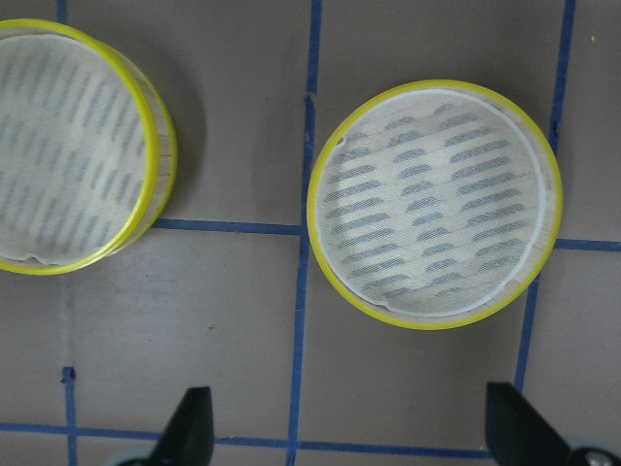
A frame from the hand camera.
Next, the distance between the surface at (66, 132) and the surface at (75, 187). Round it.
5 centimeters
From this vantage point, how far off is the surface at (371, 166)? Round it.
42 centimeters
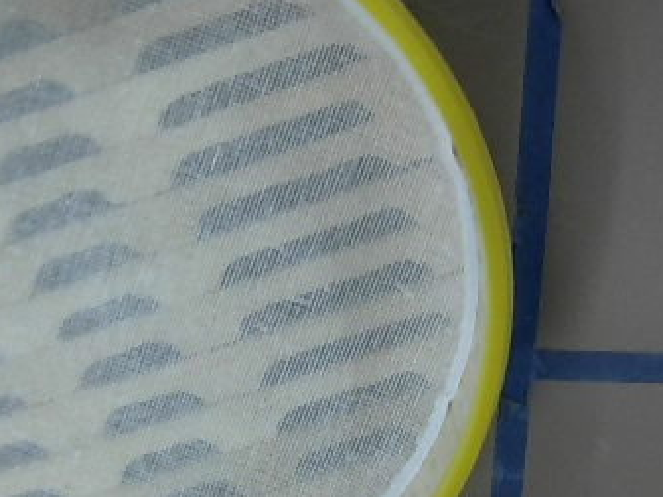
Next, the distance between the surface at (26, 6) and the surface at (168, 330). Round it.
10 centimeters
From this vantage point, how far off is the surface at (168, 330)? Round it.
26 centimeters
